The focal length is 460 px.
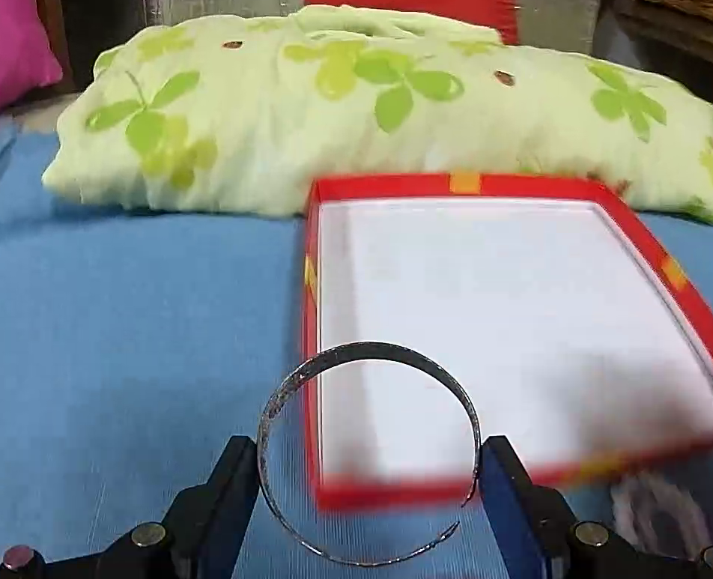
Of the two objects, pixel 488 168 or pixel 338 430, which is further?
pixel 488 168

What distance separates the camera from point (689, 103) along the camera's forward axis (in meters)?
0.39

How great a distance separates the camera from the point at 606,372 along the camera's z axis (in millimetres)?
242

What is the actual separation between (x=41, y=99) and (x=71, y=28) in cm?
21.8

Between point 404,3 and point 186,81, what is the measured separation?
0.57 meters

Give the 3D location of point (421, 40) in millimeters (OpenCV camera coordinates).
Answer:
(61, -241, 394)

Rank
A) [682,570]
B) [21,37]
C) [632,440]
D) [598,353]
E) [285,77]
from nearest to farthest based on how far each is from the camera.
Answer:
[682,570]
[632,440]
[598,353]
[285,77]
[21,37]

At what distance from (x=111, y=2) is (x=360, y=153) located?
0.81 metres

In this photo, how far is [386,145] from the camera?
359 millimetres

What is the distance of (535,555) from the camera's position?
6.6 cm

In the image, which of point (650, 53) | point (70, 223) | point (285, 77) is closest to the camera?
point (285, 77)

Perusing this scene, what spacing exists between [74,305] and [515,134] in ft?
1.23

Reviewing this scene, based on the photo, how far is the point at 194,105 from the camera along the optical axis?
1.121 feet

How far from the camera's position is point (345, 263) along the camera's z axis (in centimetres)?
32.4

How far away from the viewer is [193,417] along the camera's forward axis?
22.8 cm

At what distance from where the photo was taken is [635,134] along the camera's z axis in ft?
1.17

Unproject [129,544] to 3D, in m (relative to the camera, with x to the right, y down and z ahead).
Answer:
(-0.041, 0.044, 0.065)

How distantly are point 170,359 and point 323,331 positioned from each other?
0.313 feet

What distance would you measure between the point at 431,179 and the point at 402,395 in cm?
20.7

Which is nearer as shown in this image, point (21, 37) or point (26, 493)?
point (26, 493)

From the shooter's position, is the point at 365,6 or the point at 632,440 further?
the point at 365,6

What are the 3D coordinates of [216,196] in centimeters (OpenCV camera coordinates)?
(-11.7, -7.9, 36.7)

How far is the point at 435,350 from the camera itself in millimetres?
259
